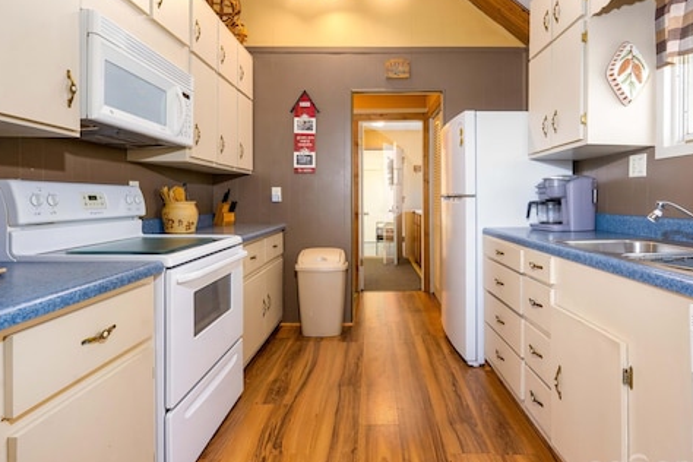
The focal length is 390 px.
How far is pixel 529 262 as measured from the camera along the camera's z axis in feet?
5.78

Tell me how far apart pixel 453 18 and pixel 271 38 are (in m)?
1.61

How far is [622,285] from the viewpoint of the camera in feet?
3.65

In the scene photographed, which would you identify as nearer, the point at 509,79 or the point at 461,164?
the point at 461,164

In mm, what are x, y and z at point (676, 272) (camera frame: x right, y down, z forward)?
(839, 105, 931)

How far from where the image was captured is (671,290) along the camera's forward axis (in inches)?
35.9

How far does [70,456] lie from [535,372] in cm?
168

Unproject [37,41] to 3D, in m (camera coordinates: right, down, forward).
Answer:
(-0.92, -0.57, 1.19)

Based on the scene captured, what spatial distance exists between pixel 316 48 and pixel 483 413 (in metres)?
2.98

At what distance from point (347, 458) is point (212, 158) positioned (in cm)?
184

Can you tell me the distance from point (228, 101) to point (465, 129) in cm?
167

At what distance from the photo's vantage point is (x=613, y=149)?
75.7 inches

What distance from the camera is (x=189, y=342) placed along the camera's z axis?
5.21 ft

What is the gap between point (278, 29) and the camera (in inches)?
130

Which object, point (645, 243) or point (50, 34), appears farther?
point (645, 243)

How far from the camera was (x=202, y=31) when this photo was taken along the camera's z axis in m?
2.29

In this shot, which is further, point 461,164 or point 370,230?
point 370,230

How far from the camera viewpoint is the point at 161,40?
1.88m

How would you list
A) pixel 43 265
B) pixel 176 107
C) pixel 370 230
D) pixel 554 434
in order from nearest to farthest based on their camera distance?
pixel 43 265 < pixel 554 434 < pixel 176 107 < pixel 370 230

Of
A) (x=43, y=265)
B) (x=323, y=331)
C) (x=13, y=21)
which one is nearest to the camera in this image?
(x=13, y=21)

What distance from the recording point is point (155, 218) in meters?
2.41

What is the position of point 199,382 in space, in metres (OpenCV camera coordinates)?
(-0.59, 0.61, 1.70)

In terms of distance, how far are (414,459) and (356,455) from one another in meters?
0.25
